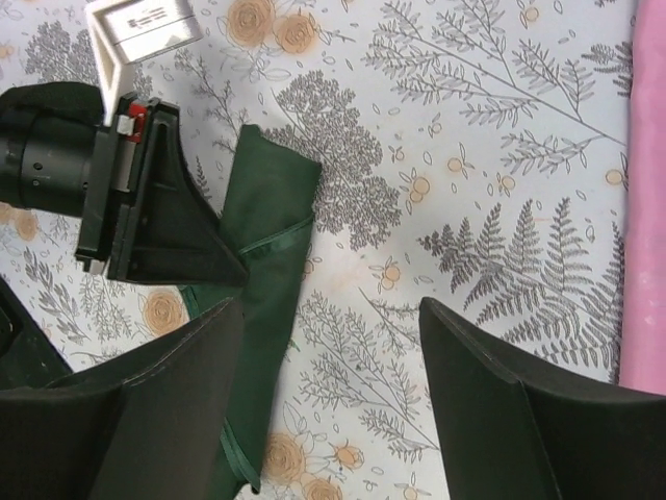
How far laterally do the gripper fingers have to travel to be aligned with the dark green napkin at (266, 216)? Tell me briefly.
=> Roughly 4.3cm to the left for the dark green napkin.
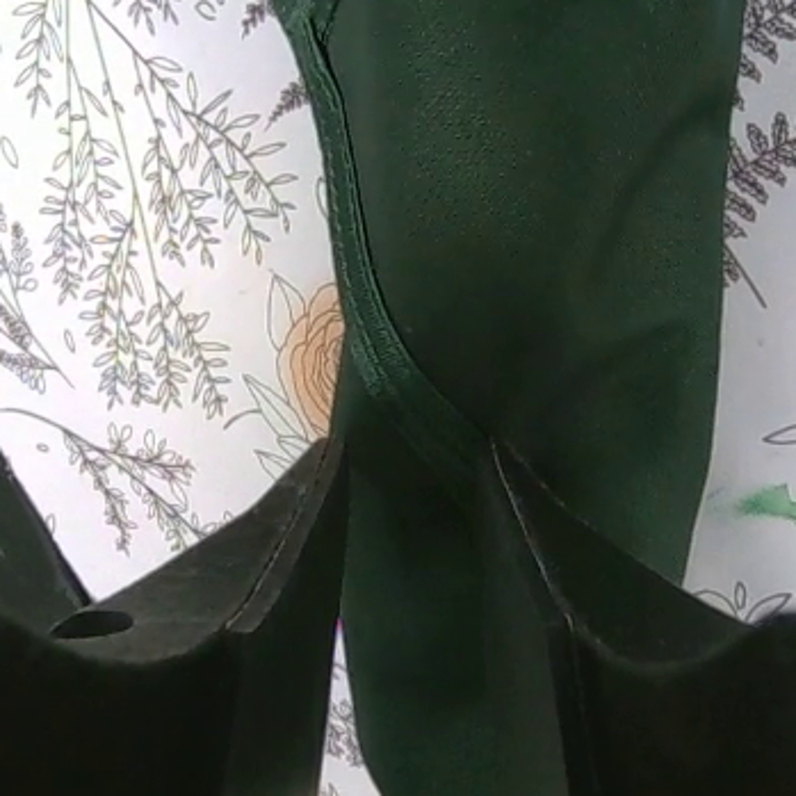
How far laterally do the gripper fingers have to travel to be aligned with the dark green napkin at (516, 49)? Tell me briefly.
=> Roughly 1.4cm to the right for the dark green napkin.
